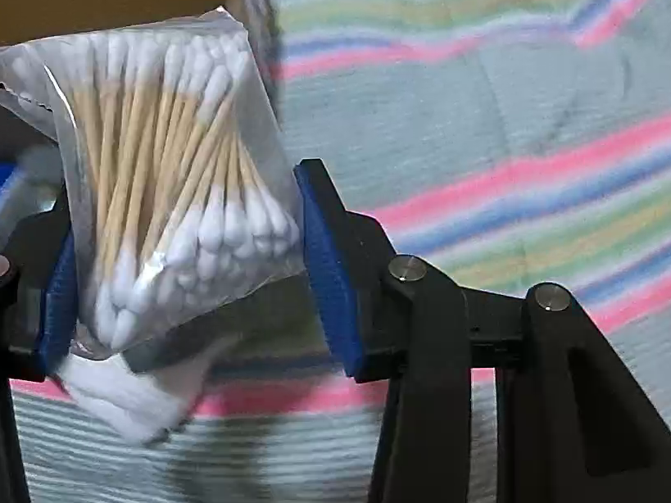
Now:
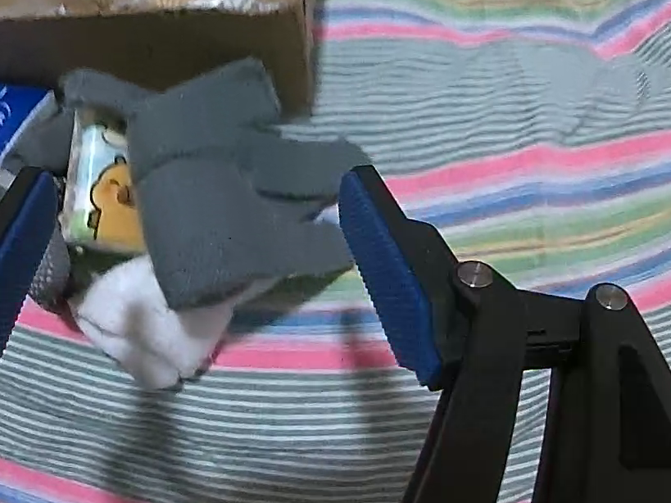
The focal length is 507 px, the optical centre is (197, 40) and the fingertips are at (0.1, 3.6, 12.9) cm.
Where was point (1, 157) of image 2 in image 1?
out of view
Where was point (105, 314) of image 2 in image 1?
[85, 380]
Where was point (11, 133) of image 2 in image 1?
out of view
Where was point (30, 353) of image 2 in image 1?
[29, 415]
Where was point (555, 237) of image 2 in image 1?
[541, 252]
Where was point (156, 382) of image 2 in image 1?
[142, 435]
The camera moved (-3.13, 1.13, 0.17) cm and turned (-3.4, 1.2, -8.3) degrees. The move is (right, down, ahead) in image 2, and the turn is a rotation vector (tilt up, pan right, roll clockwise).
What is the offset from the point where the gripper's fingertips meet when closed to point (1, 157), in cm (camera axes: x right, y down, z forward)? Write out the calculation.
In image 1: out of view, so can't triangulate
Depth ≈ 22.4 cm
Right of the camera ≈ -9.4 cm
Down from the camera ≈ 5.6 cm
Offset = (right, down, depth) - fingertips = (-9.4, 5.6, 22.4) - (0.1, 3.6, 12.9) = (-9.5, 2.0, 9.5) cm
Would the fingertips close on that exact spot? no
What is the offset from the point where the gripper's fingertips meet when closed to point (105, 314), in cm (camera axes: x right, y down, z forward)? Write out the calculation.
In image 1: (85, 380)
Lens distortion: too large to triangulate
Depth ≈ 16.8 cm
Right of the camera ≈ -3.5 cm
Down from the camera ≈ 10.3 cm
Offset = (right, down, depth) - fingertips = (-3.5, 10.3, 16.8) - (0.1, 3.6, 12.9) = (-3.6, 6.7, 3.9) cm
Would the fingertips close on that exact spot? no
